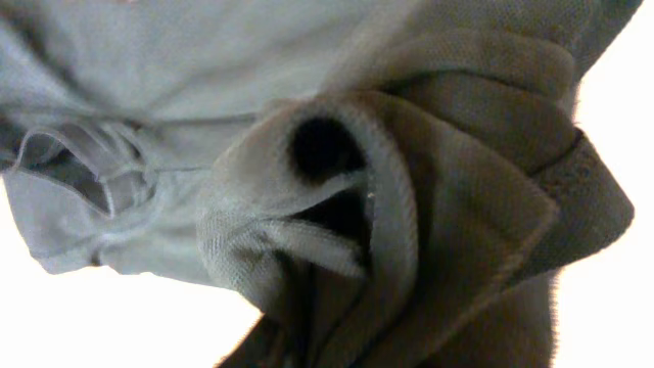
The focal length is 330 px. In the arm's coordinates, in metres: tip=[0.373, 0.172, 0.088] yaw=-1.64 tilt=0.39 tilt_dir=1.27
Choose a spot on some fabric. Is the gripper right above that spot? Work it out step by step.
Fabric: pixel (273, 98)
Where the gripper would land: (390, 192)
Error right in the picture: about -0.069 m
Error up in the picture: about 0.046 m
Picture right, in the arm's axes = (cos(yaw), sin(yaw)) = (cos(-1.64), sin(-1.64)) = (-0.069, -0.998)
Picture up, in the arm's axes = (-sin(yaw), cos(yaw)) = (0.998, -0.069)
Move = error right * picture right + error up * picture up = -0.069 * (-0.069, -0.998) + 0.046 * (0.998, -0.069) = (0.051, 0.066) m
New position = tip + move = (0.373, 0.172) + (0.051, 0.066) = (0.424, 0.238) m
Length of the move = sqrt(0.051^2 + 0.066^2) = 0.083 m
Lined up (within 0.02 m)? 0.083 >= 0.02, so no
